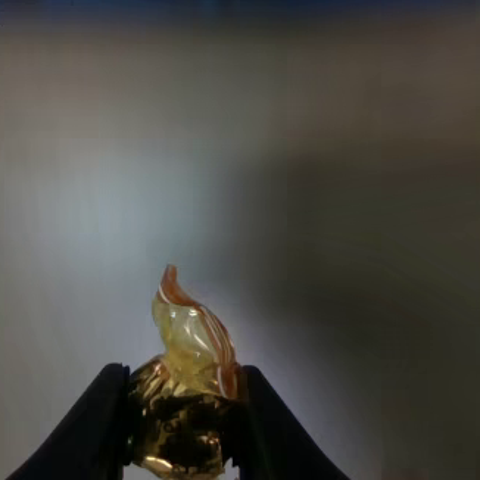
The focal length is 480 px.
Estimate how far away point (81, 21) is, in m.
0.22
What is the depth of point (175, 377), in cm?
8.7
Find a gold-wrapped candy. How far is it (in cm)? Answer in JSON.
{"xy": [184, 393], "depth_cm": 8.4}
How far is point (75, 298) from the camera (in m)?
0.23
